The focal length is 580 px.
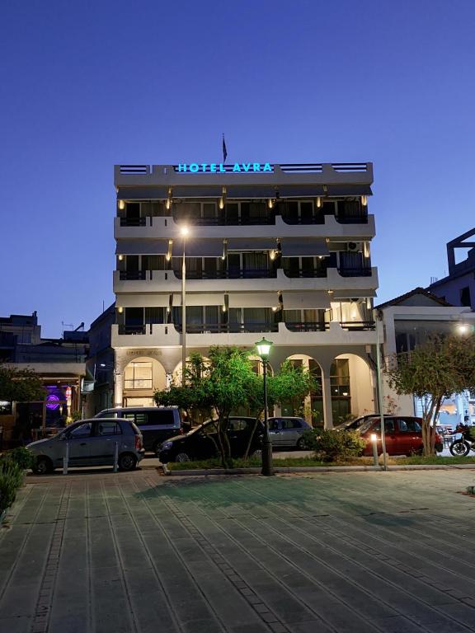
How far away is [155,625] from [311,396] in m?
33.7

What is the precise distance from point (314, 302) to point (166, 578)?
3094 cm

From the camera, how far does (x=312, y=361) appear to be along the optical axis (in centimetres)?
3975

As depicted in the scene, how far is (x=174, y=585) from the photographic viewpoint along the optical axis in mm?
6363

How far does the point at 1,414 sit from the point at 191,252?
566 inches

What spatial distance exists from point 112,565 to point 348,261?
109 ft

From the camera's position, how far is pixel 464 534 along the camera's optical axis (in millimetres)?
8672

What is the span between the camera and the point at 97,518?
33.6ft

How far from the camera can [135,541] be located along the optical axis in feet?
27.9

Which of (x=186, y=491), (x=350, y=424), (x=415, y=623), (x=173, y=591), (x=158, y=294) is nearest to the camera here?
(x=415, y=623)

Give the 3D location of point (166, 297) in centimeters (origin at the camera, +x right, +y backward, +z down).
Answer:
(-439, -3625, -121)

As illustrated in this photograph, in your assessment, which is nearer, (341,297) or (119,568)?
(119,568)

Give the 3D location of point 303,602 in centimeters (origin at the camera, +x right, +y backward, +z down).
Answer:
(66, -575, 283)

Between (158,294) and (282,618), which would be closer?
(282,618)

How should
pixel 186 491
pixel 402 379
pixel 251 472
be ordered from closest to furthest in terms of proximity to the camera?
pixel 186 491 → pixel 251 472 → pixel 402 379

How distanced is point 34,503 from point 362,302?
1155 inches

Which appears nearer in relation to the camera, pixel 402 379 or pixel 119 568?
pixel 119 568

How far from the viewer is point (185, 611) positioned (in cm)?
557

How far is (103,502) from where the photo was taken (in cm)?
1195

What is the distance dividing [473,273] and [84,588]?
46.6 meters

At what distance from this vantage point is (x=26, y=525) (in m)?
9.79

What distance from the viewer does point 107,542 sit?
8.44m

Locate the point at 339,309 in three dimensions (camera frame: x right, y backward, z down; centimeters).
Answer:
(689, -3938, -47)
